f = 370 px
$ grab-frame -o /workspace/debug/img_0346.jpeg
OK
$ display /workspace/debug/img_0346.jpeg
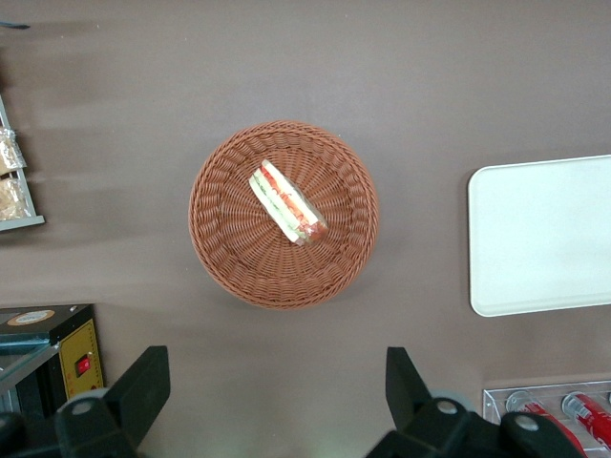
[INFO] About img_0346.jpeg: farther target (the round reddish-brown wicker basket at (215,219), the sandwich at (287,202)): The round reddish-brown wicker basket.
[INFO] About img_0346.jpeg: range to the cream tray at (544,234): 645 mm.
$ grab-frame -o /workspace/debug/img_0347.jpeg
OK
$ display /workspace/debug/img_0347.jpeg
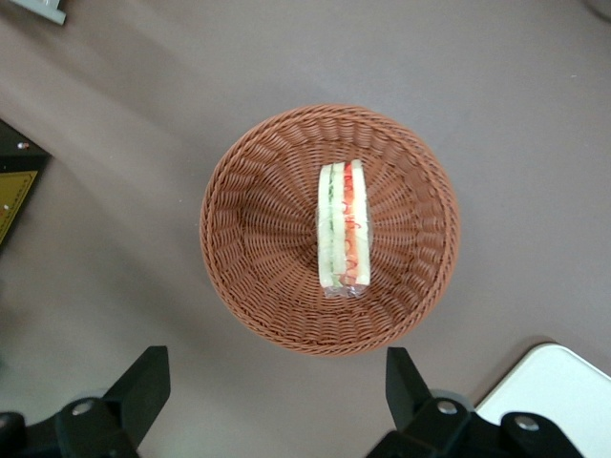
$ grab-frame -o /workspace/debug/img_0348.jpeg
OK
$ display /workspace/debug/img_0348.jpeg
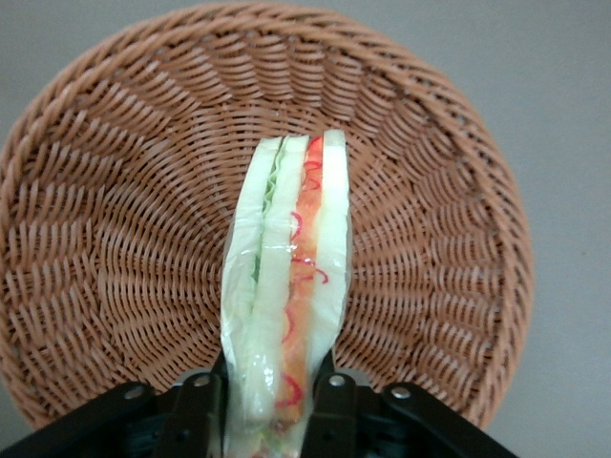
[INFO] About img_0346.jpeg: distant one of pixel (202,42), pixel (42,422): Pixel (202,42).
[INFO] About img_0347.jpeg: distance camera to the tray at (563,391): 498 mm.
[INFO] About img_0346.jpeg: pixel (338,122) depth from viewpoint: 605 mm.
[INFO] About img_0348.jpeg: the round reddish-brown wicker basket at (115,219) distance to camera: 235 mm.
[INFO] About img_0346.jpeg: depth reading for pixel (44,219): 608 mm.
